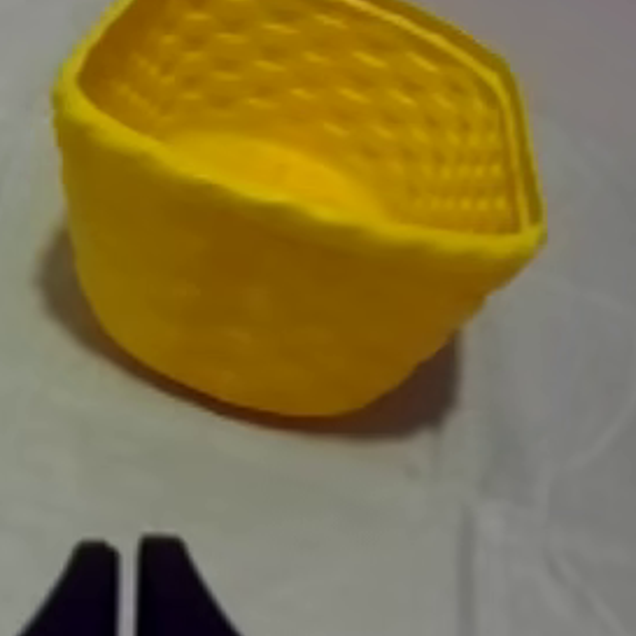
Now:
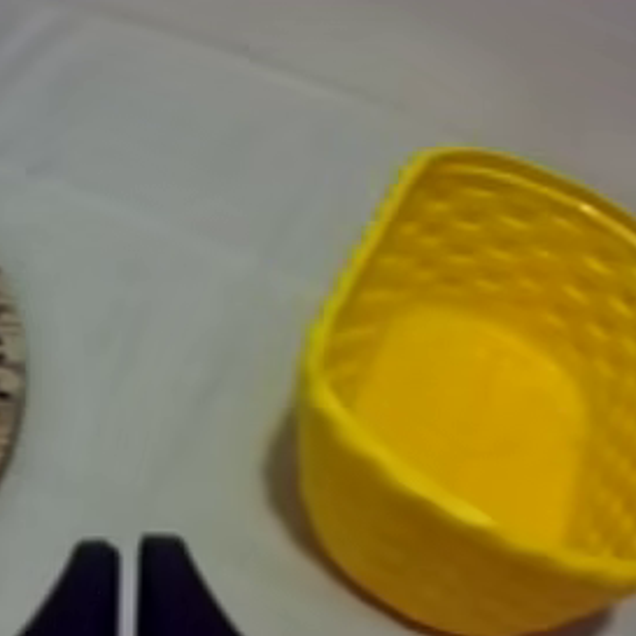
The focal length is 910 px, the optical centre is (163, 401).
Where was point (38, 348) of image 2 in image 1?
out of view
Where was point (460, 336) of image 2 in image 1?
[238, 157]
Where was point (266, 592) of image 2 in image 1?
[55, 393]
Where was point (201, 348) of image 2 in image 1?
out of view
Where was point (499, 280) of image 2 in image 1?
[271, 95]
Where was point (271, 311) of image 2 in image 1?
[33, 149]
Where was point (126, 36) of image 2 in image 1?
out of view
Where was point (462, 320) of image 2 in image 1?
[238, 143]
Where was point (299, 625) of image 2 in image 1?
[97, 422]
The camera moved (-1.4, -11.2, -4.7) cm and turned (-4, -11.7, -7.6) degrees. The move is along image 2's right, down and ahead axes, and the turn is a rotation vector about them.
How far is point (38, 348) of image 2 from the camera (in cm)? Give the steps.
Same point in image 1: out of view, so can't triangulate
Estimated depth ≈ 45.2 cm
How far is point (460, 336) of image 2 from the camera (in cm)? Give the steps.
Same point in image 1: (238, 157)
Lens distortion: too large to triangulate
Estimated depth ≈ 48.2 cm
